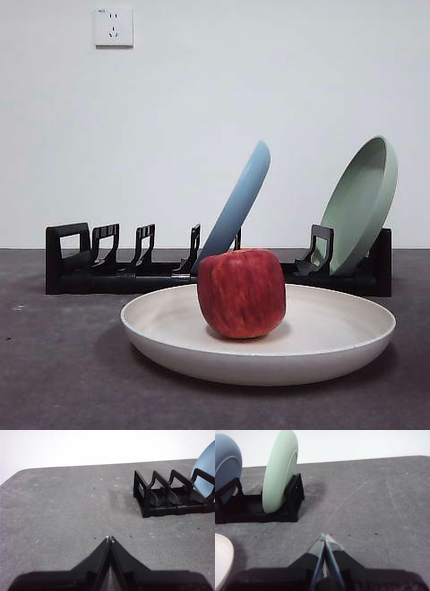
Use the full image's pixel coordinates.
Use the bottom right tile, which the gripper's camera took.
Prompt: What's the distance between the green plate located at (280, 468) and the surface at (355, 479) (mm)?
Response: 331 millimetres

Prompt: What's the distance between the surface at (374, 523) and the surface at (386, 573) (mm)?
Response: 285 millimetres

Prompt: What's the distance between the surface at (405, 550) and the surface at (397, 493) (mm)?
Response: 217 millimetres

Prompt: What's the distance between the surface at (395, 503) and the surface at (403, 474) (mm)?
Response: 215 millimetres

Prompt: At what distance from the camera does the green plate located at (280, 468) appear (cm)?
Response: 26.9 centimetres

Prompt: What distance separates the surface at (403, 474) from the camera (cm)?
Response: 54.4 centimetres

